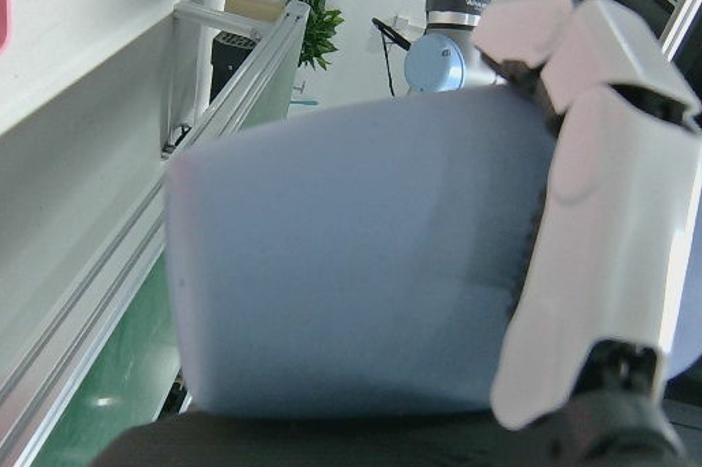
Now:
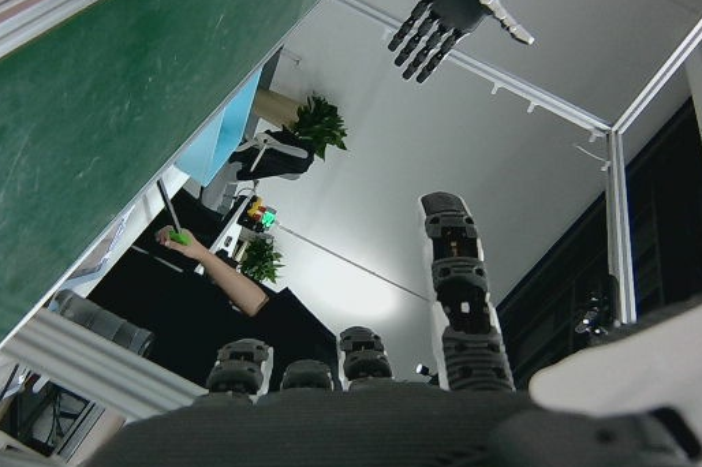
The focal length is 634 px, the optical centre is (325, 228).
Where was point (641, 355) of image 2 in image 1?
moved
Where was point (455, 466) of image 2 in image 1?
on the gripper
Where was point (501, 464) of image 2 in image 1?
on the gripper
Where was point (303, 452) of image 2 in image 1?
on the gripper
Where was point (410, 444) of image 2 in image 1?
on the gripper
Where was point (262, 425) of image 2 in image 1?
on the gripper
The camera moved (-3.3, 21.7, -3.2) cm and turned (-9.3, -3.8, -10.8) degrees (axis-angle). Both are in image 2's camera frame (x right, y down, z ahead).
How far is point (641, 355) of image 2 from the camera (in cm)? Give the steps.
Match in image 1: it moved, so can't triangulate
Depth by eye ~ 11.8 cm
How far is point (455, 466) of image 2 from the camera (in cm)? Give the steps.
Match in image 1: it moves with the camera, so can't triangulate
Depth by eye ~ 9.7 cm
